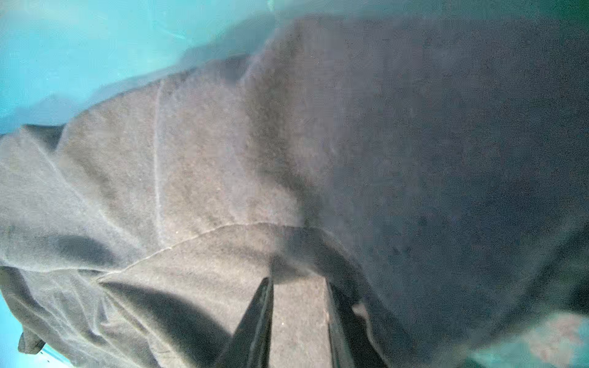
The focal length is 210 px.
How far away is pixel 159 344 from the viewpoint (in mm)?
153

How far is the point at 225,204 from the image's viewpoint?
94 millimetres

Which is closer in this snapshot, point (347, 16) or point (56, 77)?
point (347, 16)

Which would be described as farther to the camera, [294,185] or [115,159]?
[115,159]

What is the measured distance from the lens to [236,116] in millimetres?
77

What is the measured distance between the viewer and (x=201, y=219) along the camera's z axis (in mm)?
100

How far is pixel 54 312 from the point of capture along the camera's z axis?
0.22 meters

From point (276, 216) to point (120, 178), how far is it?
0.09 m

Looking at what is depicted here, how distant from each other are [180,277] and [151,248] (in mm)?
23

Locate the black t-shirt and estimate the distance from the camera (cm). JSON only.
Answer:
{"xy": [223, 166], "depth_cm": 8.6}

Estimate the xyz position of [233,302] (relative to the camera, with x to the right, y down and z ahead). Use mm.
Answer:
(-35, 68, 118)

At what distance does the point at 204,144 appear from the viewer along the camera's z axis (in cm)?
8.5

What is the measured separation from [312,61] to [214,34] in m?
0.04

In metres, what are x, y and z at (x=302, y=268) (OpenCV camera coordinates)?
(0.004, 0.039, 0.093)

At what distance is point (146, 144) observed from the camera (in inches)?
3.82

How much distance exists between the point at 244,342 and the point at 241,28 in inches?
3.69

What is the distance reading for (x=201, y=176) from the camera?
9.1cm

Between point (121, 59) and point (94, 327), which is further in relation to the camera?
point (94, 327)
